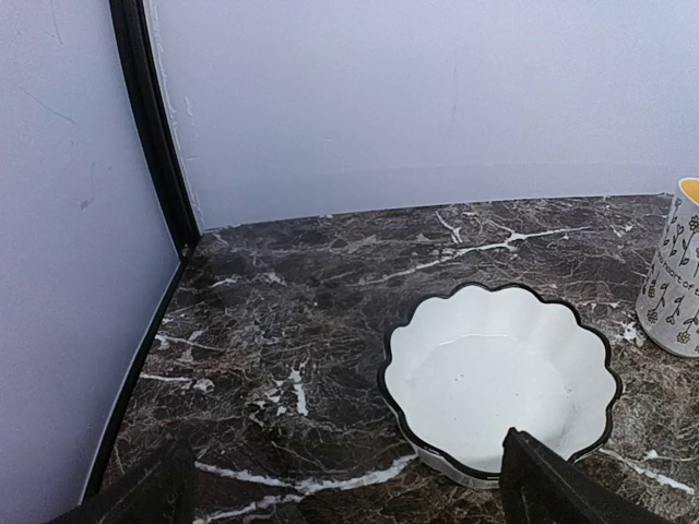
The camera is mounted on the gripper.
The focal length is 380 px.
I want to know how far the surface at column 309, row 381 is from the surface at column 328, row 33. Give it in cm. 34.9 cm
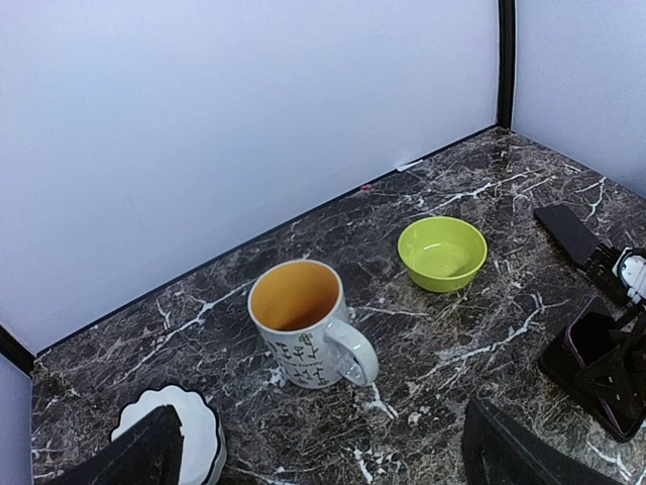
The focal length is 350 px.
I want to know how far the surface at column 180, row 178 is from the surface at column 434, row 406. Give it in cm. 44.9 cm
